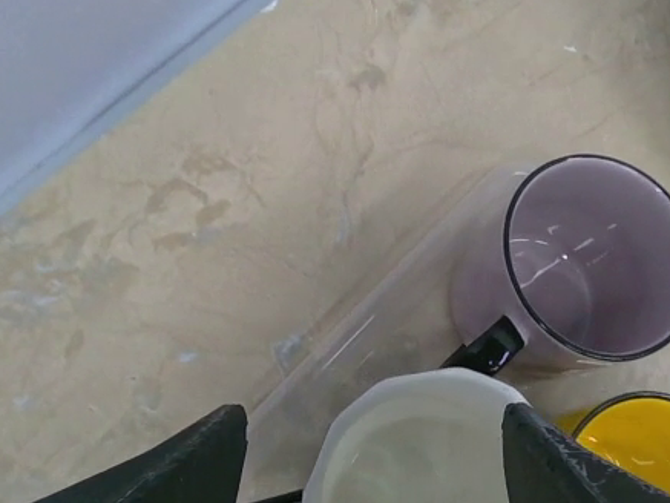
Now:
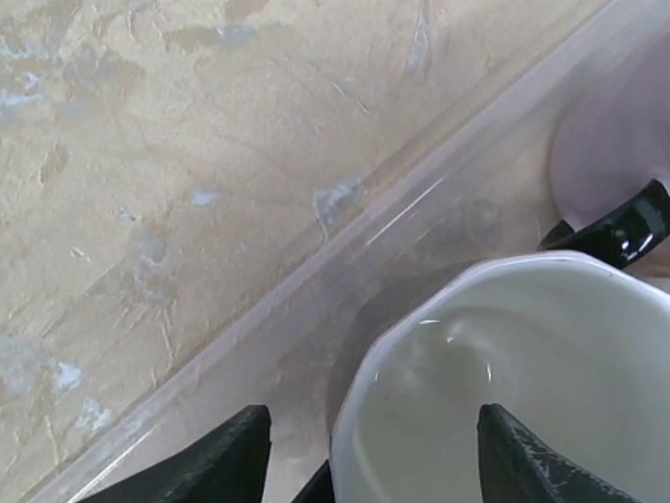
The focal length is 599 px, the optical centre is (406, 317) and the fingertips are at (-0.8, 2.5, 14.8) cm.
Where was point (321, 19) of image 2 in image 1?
[267, 216]
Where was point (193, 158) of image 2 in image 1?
[178, 328]
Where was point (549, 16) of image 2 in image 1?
[439, 193]
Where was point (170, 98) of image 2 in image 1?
[159, 286]
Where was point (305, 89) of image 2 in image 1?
[259, 268]
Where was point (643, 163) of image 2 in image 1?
[498, 302]
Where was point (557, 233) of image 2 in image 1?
[455, 355]
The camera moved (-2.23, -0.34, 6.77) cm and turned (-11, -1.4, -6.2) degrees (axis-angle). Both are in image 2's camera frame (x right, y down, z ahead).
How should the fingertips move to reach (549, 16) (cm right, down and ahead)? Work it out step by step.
Same point in image 1: (439, 193)
Lens distortion: small
With the camera's turn undone = (439, 193) rotated by (11, 1.4, 6.2) degrees = (477, 72)
Shift in x = 477 − 549 = -72 px
Pixels from centre = 477 − 406 = 71 px
Depth = (focal length × move right − pixels from centre × move ahead) ÷ shift = (599 × (-2.23) − 71 × 6.77) ÷ (-72) = (-1335.77 − 480.67) ÷ (-72) = -1816.44 ÷ (-72) = 25.2 cm
Right of the camera ≈ 6.1 cm
Down from the camera ≈ -12.8 cm
From the fingertips = (right, down, depth) − fingertips = (6.1, -12.8, 25.2) − (-0.8, 2.5, 14.8) = (6.9, -15.3, 10.4) cm
Is that point where the fingertips would close? no
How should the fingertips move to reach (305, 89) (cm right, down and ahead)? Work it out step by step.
Same point in image 1: (259, 268)
Lens distortion: small
With the camera's turn undone = (259, 268) rotated by (11, 1.4, 6.2) degrees = (282, 134)
Shift in y = 134 − 89 = 45 px
Pixels from centre = 134 − 317 = -183 px
Depth = (focal length × move down − pixels from centre × move ahead) ÷ shift = (599 × (-0.34) − (-183) × 6.77) ÷ 45 = (-203.66 − (-1238.91)) ÷ 45 = 1035.25 ÷ 45 = 23.0 cm
Right of the camera = (x − centre x) × depth ÷ focal length = (305 − 406) × 23.0 ÷ 599 = -3.9 cm
Down from the camera = (y − centre y) × depth ÷ focal length = (89 − 317) × 23.0 ÷ 599 = -8.8 cm
From the fingertips = (right, down, depth) − fingertips = (-3.9, -8.8, 23.0) − (-0.8, 2.5, 14.8) = (-3.1, -11.3, 8.2) cm
Is that point where the fingertips would close? no
